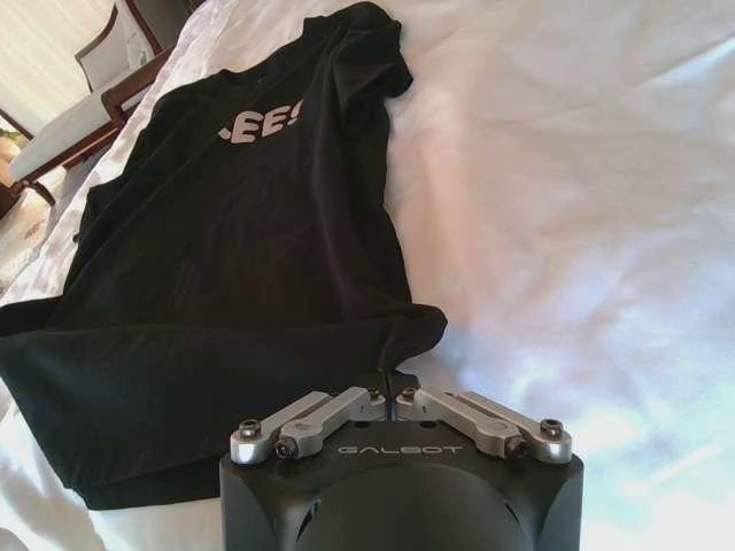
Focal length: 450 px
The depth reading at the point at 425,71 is 43.0 centimetres.
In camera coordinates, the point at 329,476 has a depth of 11.0 centimetres.
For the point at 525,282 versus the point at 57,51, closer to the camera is the point at 525,282.
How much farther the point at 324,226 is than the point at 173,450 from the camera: 4.6 centimetres.
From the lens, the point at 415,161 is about 36.1 centimetres away.
